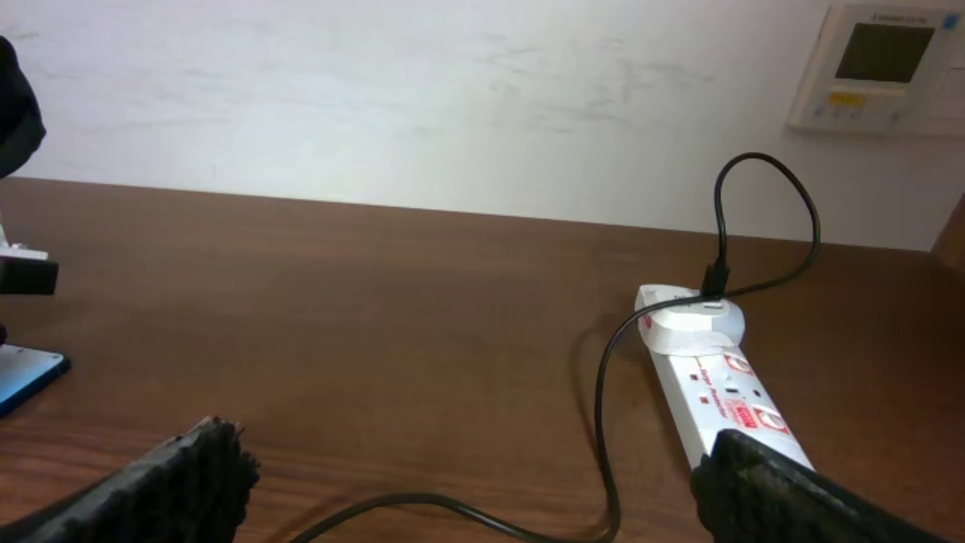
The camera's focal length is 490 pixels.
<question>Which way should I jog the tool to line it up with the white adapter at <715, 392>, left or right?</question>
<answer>Right, as far as I can tell.</answer>
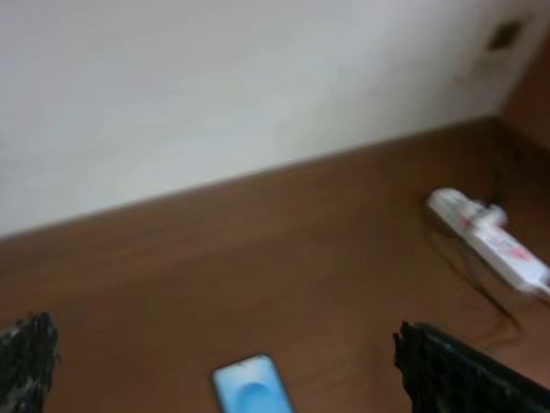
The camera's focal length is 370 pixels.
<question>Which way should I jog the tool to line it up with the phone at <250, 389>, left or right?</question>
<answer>Right, as far as I can tell.</answer>
